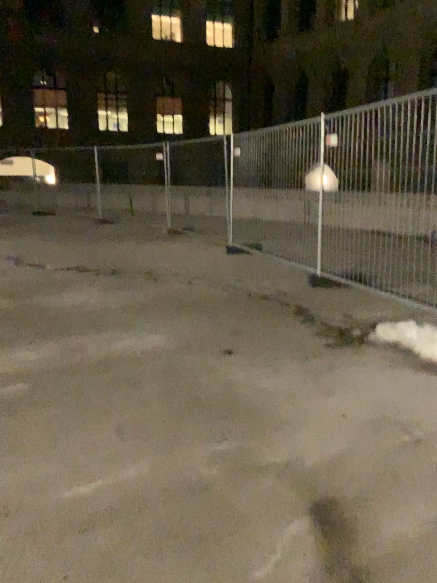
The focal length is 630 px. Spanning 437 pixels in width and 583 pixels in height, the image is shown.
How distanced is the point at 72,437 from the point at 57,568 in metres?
1.08

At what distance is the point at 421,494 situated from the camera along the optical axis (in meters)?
2.55

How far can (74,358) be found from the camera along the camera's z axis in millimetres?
4570

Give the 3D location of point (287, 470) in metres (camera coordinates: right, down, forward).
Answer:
(0.31, 0.79, 2.76)

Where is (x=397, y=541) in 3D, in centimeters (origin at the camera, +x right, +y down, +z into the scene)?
(65, 90, 224)

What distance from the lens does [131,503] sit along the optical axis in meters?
2.51

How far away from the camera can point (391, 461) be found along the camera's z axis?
9.27 feet

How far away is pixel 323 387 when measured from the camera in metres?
3.84

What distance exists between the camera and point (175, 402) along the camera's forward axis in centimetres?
362

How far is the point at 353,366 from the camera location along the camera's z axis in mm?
4265

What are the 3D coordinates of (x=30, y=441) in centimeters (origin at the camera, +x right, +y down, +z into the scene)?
(-93, 74, 313)

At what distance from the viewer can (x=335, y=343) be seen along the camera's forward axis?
491 cm

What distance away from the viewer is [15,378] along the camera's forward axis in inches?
162

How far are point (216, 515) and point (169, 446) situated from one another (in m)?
0.66
